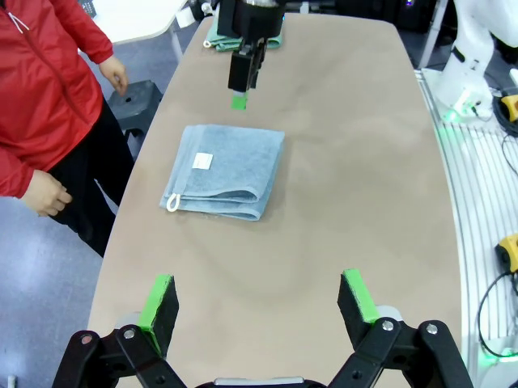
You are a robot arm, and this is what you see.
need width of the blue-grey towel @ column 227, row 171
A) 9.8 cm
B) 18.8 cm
B) 18.8 cm
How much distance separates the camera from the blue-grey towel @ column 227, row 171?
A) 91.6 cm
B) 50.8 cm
B) 50.8 cm
